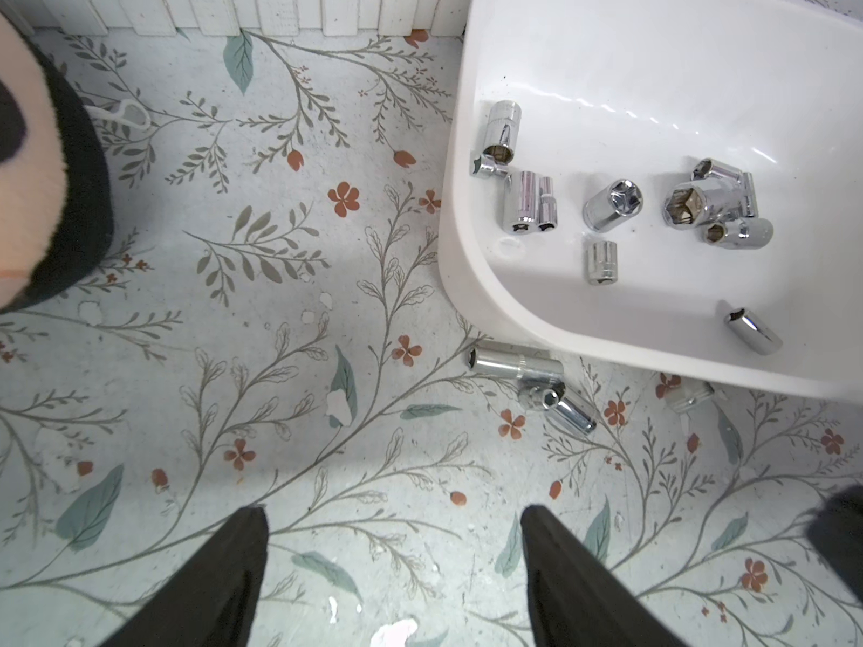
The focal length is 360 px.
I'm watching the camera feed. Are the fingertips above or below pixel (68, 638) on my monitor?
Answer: Above.
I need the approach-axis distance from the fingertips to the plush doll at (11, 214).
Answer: Roughly 4.1 centimetres.
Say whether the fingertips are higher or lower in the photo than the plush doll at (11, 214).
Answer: Lower.
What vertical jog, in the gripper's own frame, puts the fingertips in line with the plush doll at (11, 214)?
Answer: 6.7 centimetres up.
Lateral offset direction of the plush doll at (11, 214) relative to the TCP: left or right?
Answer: Left.
